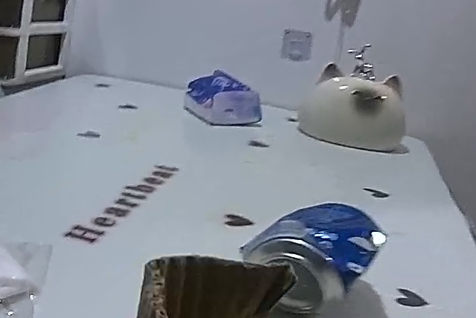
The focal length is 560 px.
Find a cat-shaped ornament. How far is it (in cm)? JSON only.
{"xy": [354, 109], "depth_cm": 81.7}
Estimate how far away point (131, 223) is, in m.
0.468
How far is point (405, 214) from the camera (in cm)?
59.3
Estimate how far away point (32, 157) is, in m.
0.591
